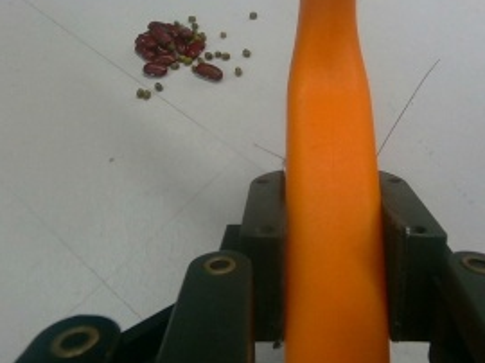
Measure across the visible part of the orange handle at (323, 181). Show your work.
Physical size ≈ 2.1 cm
Edge pixels: (288, 181), (378, 181)
Size in pixels = 378 - 288 = 90 px
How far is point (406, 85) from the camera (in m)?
0.249
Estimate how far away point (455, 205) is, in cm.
20.6
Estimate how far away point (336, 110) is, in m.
0.104
